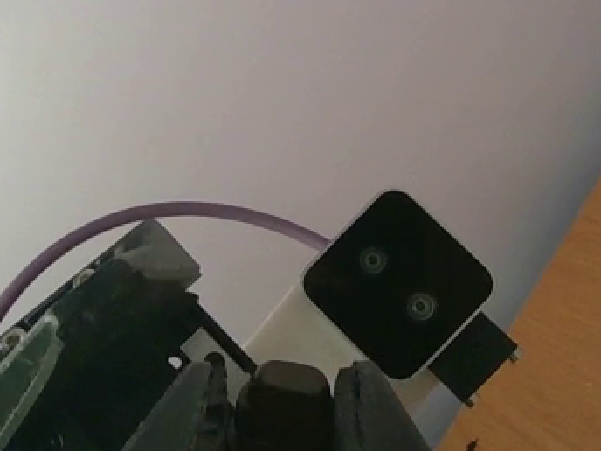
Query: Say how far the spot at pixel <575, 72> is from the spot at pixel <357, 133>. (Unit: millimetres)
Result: 239
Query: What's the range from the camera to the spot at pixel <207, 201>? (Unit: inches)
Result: 26.2
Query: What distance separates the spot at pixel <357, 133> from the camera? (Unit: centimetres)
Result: 67.8
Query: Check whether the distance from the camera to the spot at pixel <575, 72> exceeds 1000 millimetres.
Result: No
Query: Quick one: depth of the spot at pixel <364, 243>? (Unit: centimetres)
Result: 19.6
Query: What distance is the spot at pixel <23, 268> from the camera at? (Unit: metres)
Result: 0.651
